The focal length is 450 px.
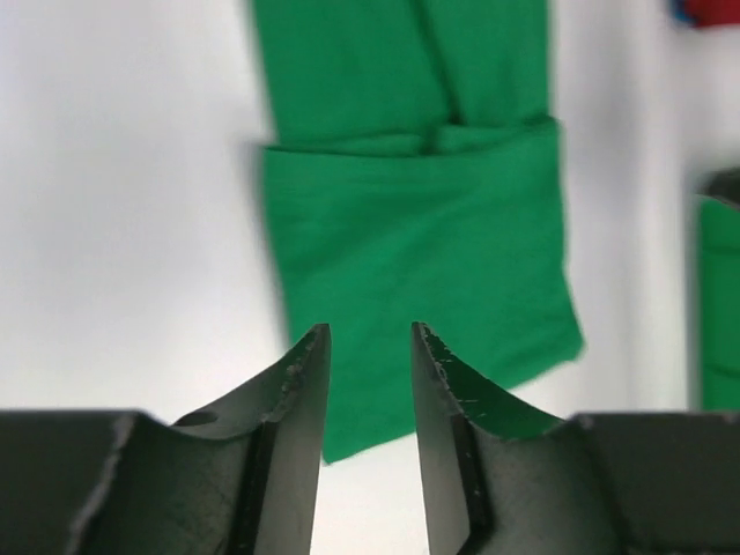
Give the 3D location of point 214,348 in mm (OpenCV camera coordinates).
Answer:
(-86, 38, 247)

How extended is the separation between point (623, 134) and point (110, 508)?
430 millimetres

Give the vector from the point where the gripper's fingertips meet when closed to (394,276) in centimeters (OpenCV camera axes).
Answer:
(1.7, -1.9, 13.3)

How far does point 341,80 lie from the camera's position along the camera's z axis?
25.5 cm

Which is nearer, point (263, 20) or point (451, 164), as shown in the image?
point (263, 20)

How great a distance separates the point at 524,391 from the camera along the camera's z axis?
0.354 metres

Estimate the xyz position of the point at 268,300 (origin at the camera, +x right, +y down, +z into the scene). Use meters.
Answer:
(-0.058, 0.012, 0.257)

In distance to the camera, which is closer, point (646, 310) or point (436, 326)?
point (436, 326)

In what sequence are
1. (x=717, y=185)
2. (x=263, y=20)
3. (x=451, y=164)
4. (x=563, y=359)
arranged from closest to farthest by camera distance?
(x=263, y=20) < (x=451, y=164) < (x=563, y=359) < (x=717, y=185)

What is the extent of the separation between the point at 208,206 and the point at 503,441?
0.224 metres

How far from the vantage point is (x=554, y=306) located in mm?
347

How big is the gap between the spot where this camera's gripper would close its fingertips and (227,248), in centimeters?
12.7

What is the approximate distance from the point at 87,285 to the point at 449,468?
0.209 metres

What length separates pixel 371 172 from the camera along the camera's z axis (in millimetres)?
267

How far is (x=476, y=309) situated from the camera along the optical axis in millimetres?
315

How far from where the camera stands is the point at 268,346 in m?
0.260

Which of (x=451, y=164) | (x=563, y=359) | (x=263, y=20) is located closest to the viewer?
(x=263, y=20)

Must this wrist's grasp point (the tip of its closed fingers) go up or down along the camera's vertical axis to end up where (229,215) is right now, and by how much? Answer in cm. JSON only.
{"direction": "up", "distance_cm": 5.2}

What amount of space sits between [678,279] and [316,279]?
14.22 inches

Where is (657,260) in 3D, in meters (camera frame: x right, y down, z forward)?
(0.261, -0.017, 0.407)

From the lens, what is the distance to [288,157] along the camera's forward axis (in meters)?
0.246

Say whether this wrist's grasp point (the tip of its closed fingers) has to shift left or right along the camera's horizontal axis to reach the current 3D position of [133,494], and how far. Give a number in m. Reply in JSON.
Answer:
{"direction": "left", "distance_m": 0.017}

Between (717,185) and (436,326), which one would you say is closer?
(436,326)

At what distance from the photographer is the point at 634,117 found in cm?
37.4

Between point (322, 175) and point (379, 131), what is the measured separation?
0.046 metres

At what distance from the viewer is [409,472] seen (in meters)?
0.317
